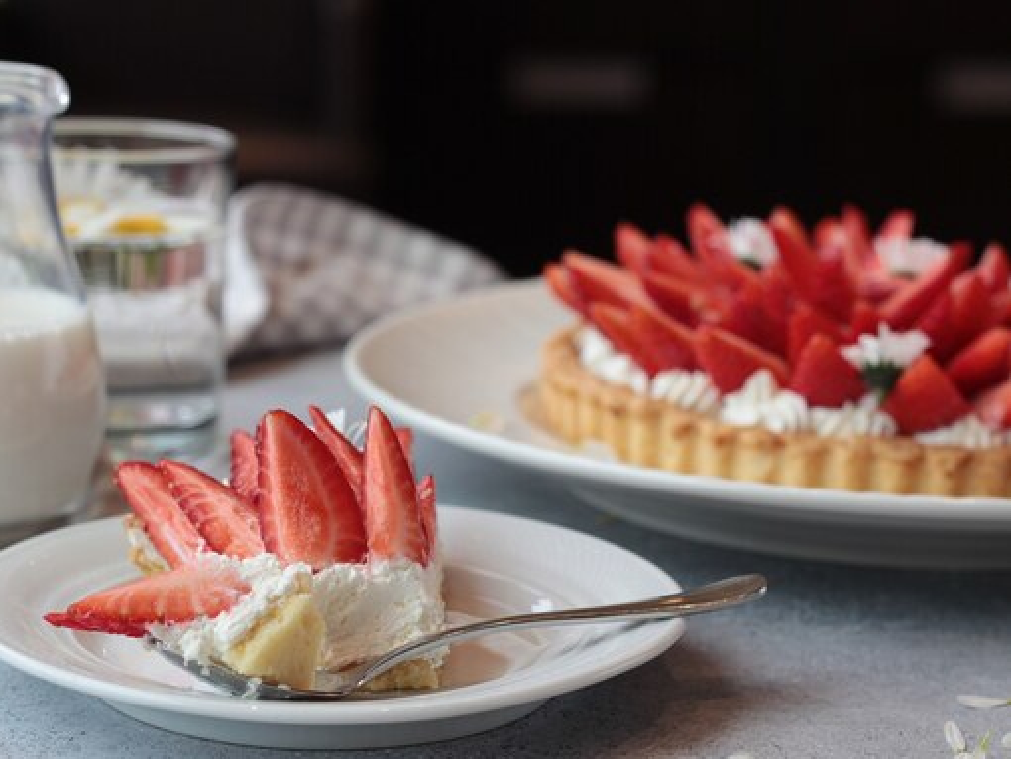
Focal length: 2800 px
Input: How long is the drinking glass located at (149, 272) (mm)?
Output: 103 millimeters
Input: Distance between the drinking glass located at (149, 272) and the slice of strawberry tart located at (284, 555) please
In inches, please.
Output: 9.4 inches
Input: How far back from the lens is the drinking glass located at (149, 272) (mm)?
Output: 850 millimeters
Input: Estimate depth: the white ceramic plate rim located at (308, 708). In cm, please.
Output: 58.5 centimeters
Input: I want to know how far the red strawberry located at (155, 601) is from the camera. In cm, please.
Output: 61.7 centimeters
